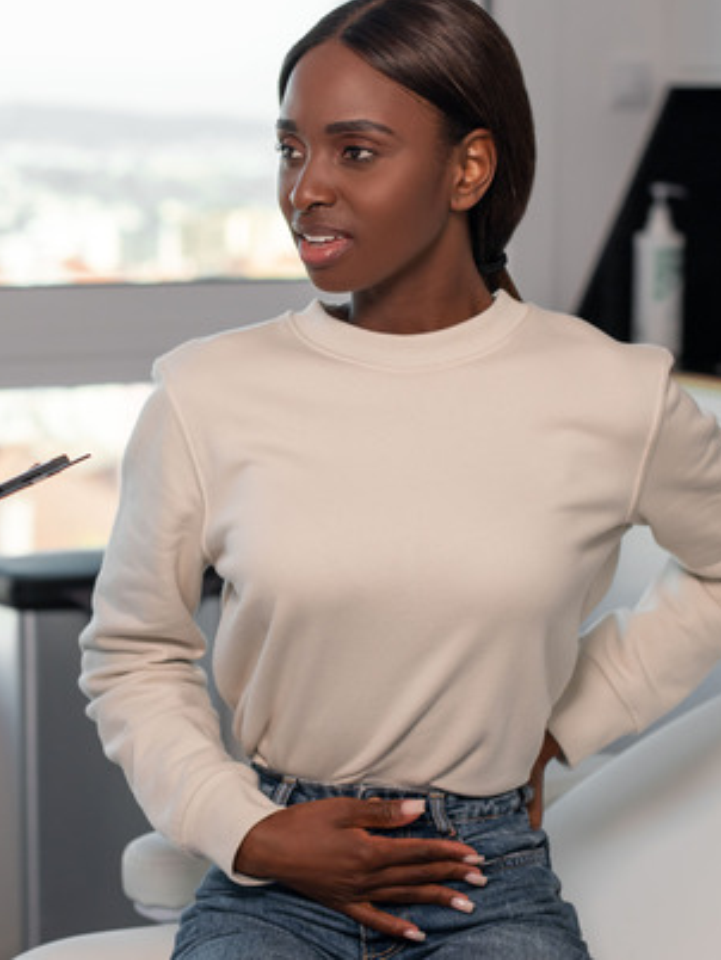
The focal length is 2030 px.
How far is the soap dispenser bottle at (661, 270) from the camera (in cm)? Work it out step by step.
Endpoints: (660, 181), (656, 346)
Real span ≈ 27.4 cm
Span in pixels = √((660 - 656)² + (346 - 181)²) = 165 px
Distance = focal length · real span / span in pixels = 2030 · 27.4 / 165 = 337.1 cm
